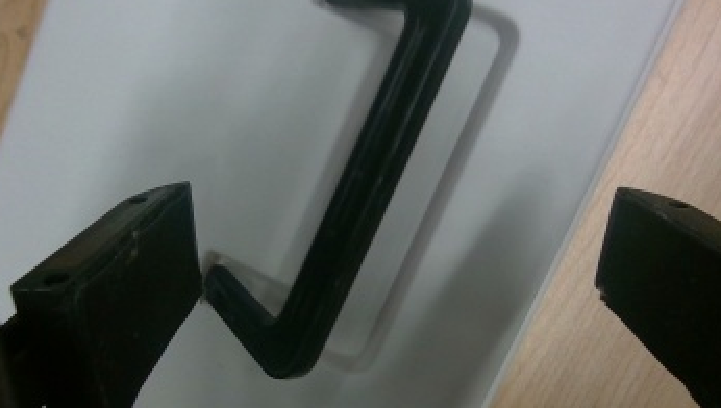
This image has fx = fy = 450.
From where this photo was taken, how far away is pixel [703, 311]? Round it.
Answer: Pixel [703, 311] sits about 3 inches away.
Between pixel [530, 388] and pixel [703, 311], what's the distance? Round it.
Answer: Roughly 4 inches in a straight line.
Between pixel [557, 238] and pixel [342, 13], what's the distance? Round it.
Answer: They're about 3 inches apart.
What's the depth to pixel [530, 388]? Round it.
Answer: Estimated at 6 inches.
